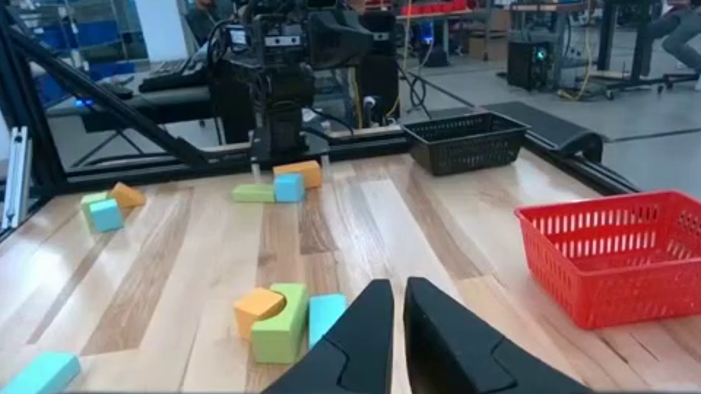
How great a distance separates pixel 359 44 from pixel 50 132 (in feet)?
1.567

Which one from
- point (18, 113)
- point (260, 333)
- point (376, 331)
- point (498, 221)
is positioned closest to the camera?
point (376, 331)

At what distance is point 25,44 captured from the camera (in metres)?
0.644

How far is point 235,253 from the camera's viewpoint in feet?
1.526

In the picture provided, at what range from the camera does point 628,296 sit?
0.332 m

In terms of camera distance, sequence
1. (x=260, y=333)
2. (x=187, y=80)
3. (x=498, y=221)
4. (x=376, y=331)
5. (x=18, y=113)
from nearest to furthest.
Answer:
(x=376, y=331) < (x=260, y=333) < (x=498, y=221) < (x=18, y=113) < (x=187, y=80)

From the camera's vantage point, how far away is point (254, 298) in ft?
1.145

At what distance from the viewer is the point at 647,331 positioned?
321mm

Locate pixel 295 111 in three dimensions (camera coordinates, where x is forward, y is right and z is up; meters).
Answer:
(0.666, -0.075, 0.117)

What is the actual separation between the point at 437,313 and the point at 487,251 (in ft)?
1.203

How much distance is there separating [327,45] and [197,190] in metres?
0.250

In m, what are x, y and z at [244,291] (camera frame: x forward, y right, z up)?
(0.405, -0.090, -0.081)

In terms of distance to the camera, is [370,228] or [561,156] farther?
[561,156]

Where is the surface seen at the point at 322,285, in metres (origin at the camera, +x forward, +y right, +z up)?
(0.406, -0.024, -0.076)

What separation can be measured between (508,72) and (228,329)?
3774mm

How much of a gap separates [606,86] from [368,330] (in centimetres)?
416.1

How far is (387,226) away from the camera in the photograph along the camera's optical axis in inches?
19.42

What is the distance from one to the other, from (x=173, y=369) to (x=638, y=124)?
3521 mm

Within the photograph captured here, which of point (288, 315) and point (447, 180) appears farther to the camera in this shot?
point (447, 180)

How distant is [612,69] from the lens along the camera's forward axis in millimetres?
3781

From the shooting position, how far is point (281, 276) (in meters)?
0.423

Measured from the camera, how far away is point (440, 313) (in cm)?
8.5

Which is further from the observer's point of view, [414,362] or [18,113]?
[18,113]
